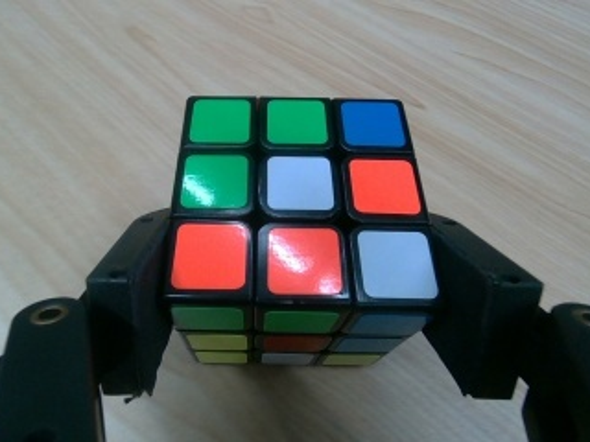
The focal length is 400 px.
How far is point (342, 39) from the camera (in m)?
0.21
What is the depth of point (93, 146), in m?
0.17
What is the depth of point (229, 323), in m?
0.08
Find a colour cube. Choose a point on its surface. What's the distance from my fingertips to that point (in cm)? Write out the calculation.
Where the fingertips would meet: at (283, 244), depth: about 11.2 cm
Colour cube: at (303, 280), depth: about 7.5 cm
Ahead = object depth - fingertip depth = 7.5 - 11.2 = -3.7 cm
Right of the fingertips: about 0.1 cm
Down from the fingertips: about 0.5 cm
Total distance = sqrt(ahead^2 + right^2 + down^2) = sqrt((-3.7)^2 + 0.1^2 + 0.5^2) = 3.7 cm
